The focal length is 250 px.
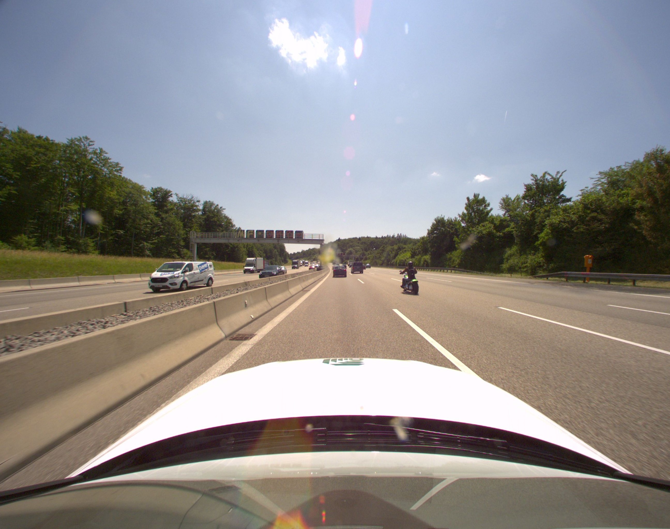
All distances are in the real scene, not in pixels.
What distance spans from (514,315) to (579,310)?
7.78 ft

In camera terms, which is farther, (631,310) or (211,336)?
(631,310)

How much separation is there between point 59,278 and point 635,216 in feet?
170

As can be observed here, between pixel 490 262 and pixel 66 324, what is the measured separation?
4461cm

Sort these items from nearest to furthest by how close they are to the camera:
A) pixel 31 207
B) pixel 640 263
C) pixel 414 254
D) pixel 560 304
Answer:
pixel 560 304 < pixel 640 263 < pixel 31 207 < pixel 414 254

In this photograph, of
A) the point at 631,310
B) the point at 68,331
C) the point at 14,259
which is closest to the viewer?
the point at 68,331

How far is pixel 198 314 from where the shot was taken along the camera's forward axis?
4635mm

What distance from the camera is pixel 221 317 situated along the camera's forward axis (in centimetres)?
555

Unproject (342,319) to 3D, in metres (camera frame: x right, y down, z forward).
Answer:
(0.08, 1.56, 6.98)

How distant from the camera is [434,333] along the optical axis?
541cm

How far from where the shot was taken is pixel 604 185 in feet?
93.0

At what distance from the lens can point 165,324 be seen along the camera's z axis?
3.82 m

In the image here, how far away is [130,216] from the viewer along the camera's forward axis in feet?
236

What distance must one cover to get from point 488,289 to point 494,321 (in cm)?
847

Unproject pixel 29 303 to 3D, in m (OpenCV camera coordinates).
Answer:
(-14.56, 1.86, 11.77)

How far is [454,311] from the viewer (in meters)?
7.80

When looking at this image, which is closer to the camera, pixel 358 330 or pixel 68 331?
pixel 68 331

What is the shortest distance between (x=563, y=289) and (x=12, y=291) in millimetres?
35268

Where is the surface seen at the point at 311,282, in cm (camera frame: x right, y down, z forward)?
(-223, 158, 2015)

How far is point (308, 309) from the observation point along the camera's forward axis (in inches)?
337

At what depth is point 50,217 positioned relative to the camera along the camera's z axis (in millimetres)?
50630

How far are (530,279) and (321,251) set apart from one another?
3338cm

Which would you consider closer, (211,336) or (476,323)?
(211,336)
